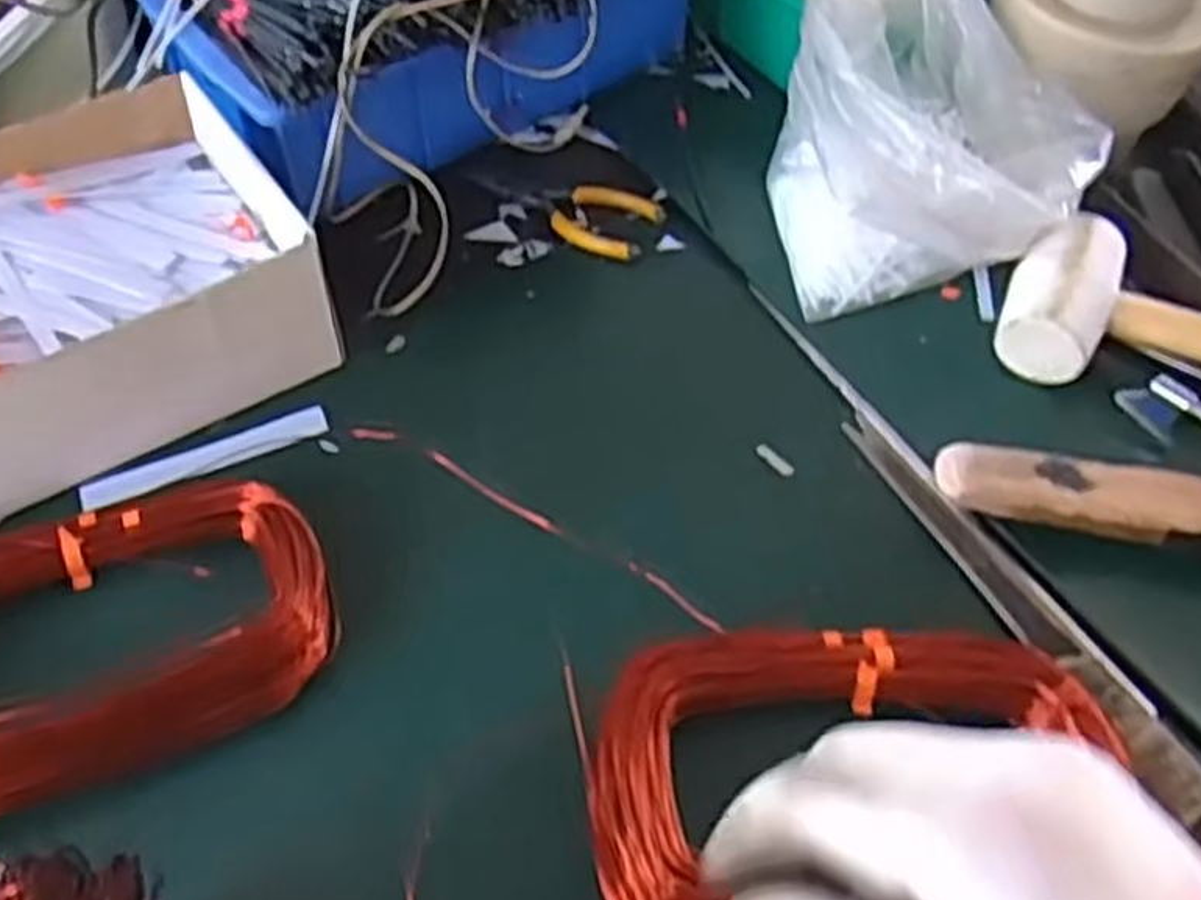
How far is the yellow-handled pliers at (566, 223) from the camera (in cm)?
63.8
